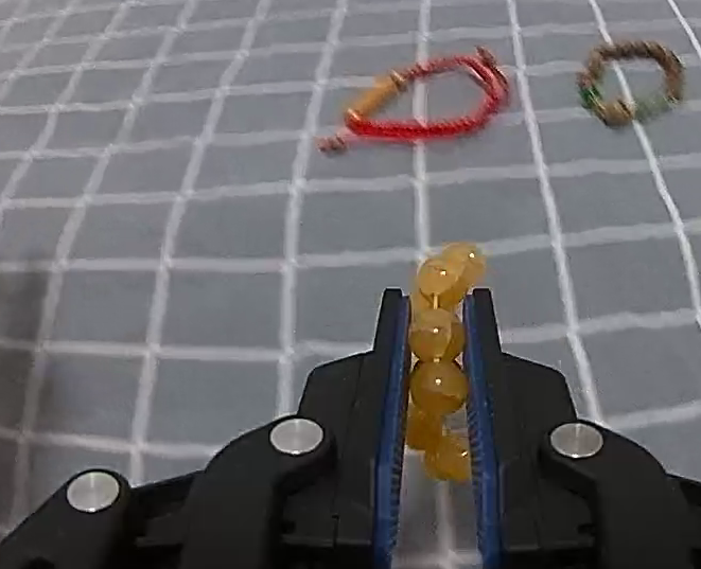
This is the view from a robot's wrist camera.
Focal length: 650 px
Given the point at column 529, row 392 and the point at column 109, row 35, the farther one from the lens is the point at column 109, row 35.
Checking the point at column 606, row 347 against the point at column 581, row 47, the farther from the camera turns out to be the point at column 581, row 47.
Relative to the camera, the point at column 533, row 437 sits at a depth of 0.078 m.
Comparing the point at column 563, row 478 with the point at column 292, row 239, the nearer to the camera is the point at column 563, row 478.
Measured in 3D, the distance from the point at column 529, row 392 to the point at column 563, row 478 is 0.017 m.
